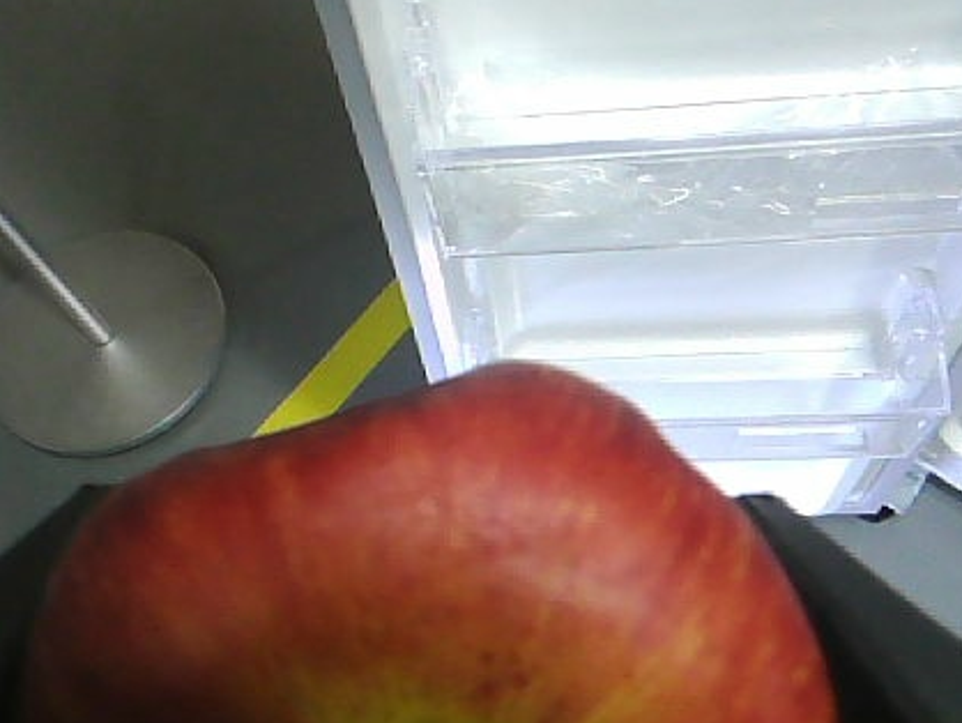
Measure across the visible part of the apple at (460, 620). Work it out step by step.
True size ≈ 5.9 cm
Opposite edges: (37, 620), (806, 620)
Size in the image = 806 − 37 = 769 px
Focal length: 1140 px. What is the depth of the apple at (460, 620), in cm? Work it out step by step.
Depth = focal length × true size / size in the image = 1140 × 5.9 / 769 = 8.7 cm
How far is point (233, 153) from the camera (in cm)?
140.0
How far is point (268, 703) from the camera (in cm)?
7.9
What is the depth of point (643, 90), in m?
0.510
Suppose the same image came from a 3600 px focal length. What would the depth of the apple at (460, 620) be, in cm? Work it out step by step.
Depth = focal length × true size / size in the image = 3600 × 5.9 / 769 = 27.6 cm
